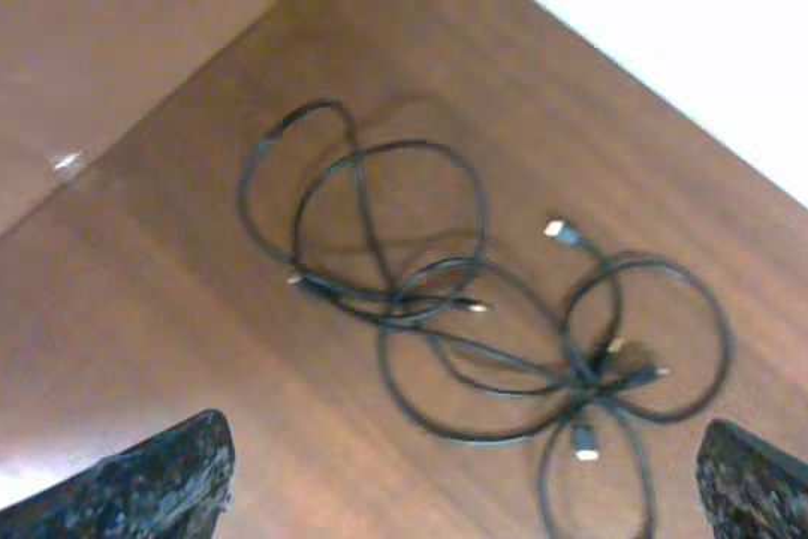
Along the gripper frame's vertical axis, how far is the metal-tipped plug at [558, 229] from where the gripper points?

0.091 metres down

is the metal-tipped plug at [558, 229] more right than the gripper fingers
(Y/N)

Y

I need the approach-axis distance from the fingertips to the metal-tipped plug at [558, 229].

around 0.346 metres

